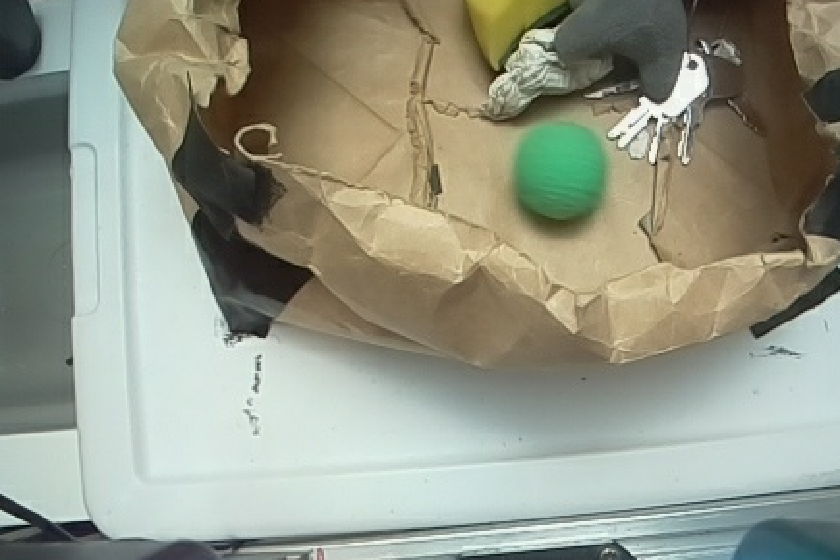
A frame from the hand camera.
- Tell me if the green ball at (560, 157) is wider than 0.7 inches. Write 1 for yes and 0 for no.
= 1
- Depth estimate for the green ball at (560, 157), please. I need it in inches. Round it. Leave out the unit.
= 10
